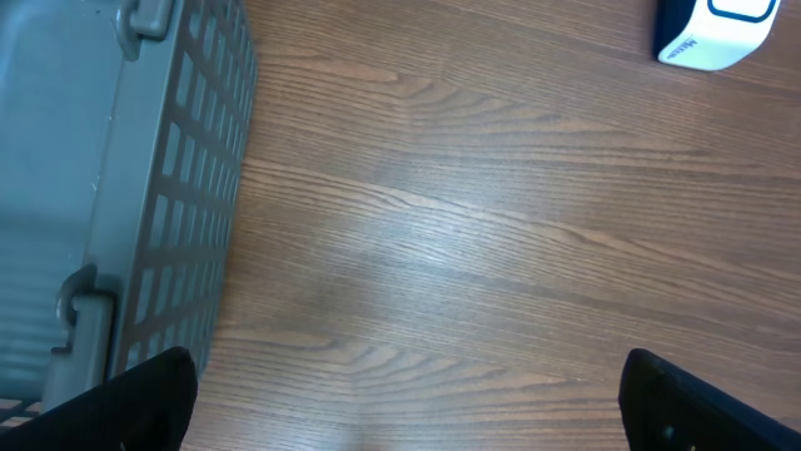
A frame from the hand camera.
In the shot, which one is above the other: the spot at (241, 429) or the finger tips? the finger tips
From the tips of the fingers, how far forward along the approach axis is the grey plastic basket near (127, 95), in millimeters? about 107 millimeters
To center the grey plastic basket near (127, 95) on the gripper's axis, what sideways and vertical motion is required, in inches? left by 4.6 inches; up by 1.8 inches
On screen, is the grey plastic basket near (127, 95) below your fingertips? no
